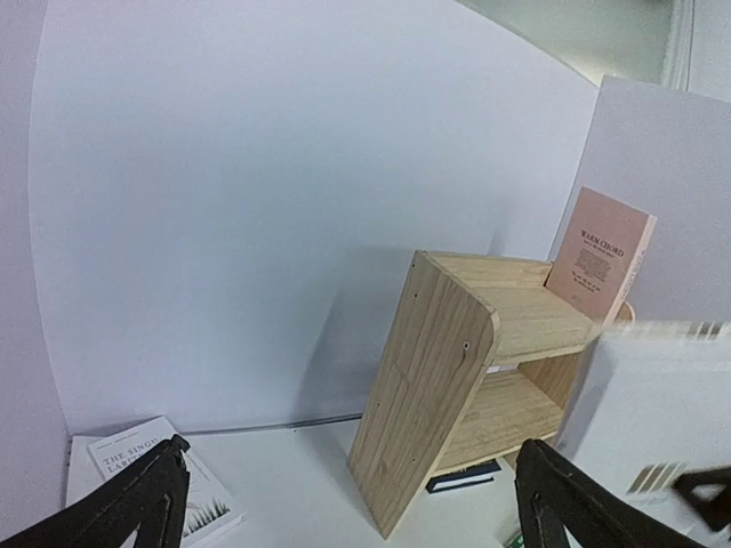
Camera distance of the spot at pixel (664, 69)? 87.7 centimeters
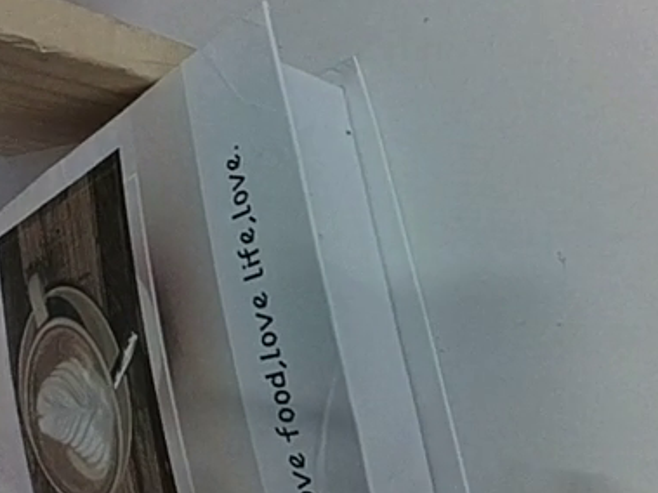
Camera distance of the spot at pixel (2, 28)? 12.2 centimeters
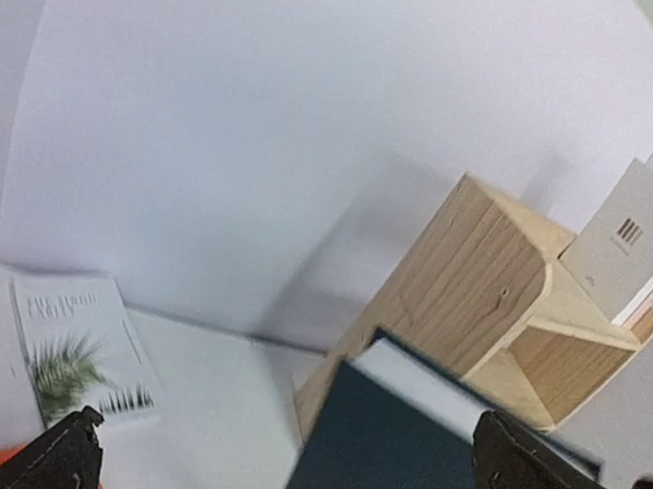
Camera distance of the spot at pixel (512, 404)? 67.2 centimeters
